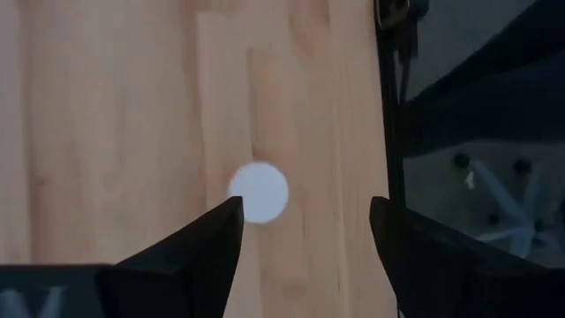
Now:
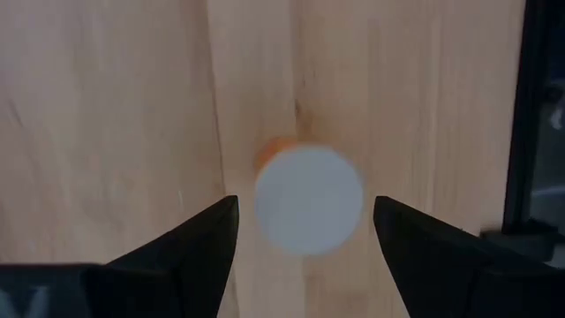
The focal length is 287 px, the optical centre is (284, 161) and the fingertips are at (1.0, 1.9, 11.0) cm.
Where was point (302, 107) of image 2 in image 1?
[256, 148]
